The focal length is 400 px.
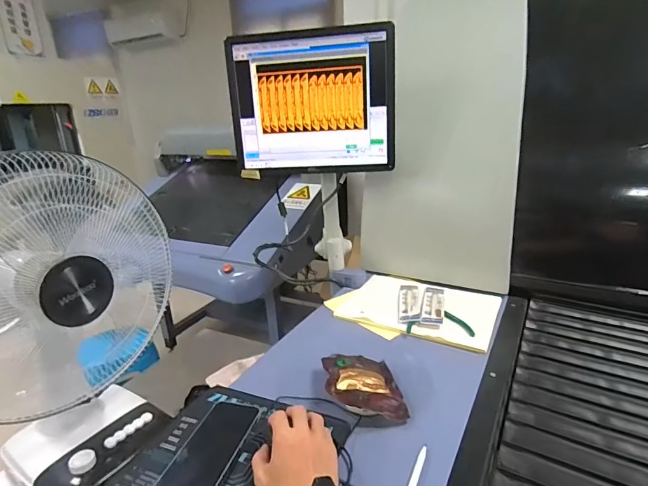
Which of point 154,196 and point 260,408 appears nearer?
point 260,408

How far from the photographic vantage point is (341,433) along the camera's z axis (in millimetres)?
547

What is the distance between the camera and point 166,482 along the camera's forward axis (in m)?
0.476

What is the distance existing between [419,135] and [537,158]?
0.275 m

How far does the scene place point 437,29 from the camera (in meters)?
1.050

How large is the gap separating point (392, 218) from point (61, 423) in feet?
2.890

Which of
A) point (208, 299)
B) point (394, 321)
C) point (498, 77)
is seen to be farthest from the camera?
point (208, 299)

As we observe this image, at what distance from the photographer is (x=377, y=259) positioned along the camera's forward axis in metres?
1.045

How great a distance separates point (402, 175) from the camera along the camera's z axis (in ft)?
3.266

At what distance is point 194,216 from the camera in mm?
1879

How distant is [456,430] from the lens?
54.8 centimetres

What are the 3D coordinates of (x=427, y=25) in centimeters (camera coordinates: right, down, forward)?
(28.1, -58.8, 107.5)

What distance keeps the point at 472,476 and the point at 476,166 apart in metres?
0.654

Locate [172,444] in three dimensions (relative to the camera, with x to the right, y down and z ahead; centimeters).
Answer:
(-20.9, 27.9, 54.8)

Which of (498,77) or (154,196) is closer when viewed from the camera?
(498,77)

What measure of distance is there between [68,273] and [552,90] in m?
1.032

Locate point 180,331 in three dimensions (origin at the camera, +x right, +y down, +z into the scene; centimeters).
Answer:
(-86.4, 53.2, 239.8)

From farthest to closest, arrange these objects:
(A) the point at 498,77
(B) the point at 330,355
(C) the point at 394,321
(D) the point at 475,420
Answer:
(A) the point at 498,77
(C) the point at 394,321
(B) the point at 330,355
(D) the point at 475,420

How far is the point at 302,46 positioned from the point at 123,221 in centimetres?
53.1

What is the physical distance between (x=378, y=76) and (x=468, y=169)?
301mm

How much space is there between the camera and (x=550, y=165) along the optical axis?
2.986 feet

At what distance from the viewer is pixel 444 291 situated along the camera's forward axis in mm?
922
